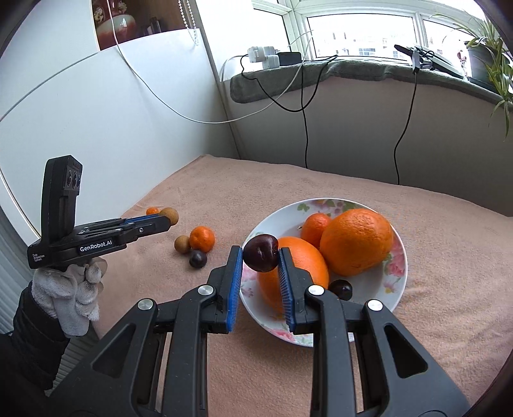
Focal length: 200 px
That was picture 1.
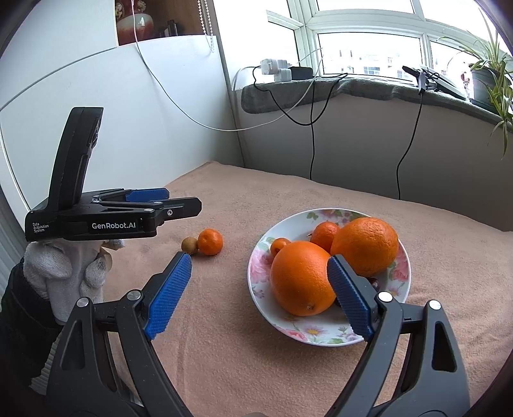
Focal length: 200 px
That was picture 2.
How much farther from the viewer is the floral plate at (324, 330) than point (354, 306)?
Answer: 6.5 cm
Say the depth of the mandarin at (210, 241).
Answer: 25.8 cm
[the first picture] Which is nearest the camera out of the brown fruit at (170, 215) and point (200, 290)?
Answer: point (200, 290)
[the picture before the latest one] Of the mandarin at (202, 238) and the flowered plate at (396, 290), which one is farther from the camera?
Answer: the mandarin
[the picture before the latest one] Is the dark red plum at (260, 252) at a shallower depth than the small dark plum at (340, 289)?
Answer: yes
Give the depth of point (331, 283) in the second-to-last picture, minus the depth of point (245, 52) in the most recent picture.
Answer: -37.1 cm
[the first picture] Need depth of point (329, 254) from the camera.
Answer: 16.0 cm
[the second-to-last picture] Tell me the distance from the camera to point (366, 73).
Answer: 28.9 cm
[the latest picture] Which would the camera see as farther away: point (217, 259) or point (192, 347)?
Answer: point (217, 259)
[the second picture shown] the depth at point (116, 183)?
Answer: 35.4 cm
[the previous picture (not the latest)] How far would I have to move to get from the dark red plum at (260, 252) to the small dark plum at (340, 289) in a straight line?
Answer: 9.7 cm
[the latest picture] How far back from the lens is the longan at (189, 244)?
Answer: 26.6 cm
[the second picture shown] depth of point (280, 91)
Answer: 44.9 cm
